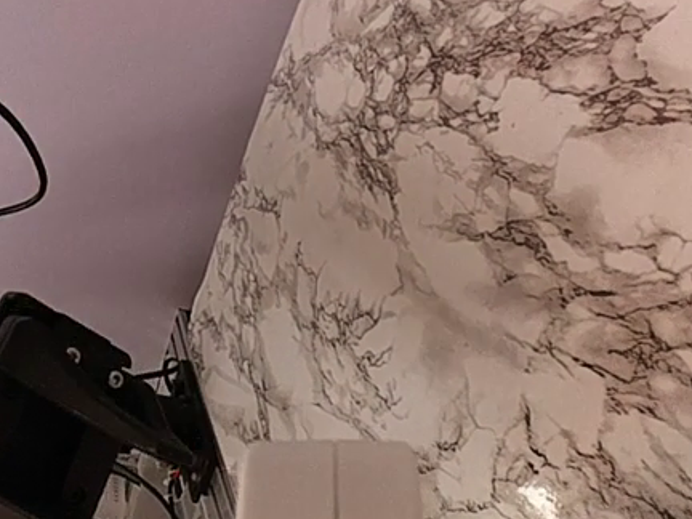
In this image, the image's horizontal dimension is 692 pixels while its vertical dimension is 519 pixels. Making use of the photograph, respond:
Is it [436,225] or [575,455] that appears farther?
[436,225]

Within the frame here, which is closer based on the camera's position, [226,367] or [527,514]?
[527,514]

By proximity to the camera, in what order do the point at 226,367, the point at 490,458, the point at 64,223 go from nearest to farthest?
the point at 490,458
the point at 226,367
the point at 64,223

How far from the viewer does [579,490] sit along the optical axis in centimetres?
18.3

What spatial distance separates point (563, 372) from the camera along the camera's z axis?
0.206 meters

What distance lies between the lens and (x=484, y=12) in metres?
0.297

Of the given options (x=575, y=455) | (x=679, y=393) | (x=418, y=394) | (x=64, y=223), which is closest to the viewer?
(x=679, y=393)

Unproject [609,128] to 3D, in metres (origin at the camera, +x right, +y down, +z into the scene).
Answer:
(0.110, -0.054, 0.208)

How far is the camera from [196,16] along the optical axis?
0.624 metres

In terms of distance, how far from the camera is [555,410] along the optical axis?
0.204 metres

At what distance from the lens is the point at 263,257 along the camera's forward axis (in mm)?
519

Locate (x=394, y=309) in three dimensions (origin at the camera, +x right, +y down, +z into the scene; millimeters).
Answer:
(28, 29, 316)

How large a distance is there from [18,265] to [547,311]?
26.98 inches

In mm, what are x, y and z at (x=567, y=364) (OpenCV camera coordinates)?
(88, 41, 204)

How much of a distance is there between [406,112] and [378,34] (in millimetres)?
100

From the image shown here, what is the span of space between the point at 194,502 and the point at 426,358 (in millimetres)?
385

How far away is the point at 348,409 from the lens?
1.097 ft

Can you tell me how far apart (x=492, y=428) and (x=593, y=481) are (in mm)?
58

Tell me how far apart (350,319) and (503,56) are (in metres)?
0.187

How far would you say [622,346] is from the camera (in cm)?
18.5

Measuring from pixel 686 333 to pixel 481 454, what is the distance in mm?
108

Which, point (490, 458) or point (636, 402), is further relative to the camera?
point (490, 458)

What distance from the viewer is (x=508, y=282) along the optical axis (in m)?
0.243
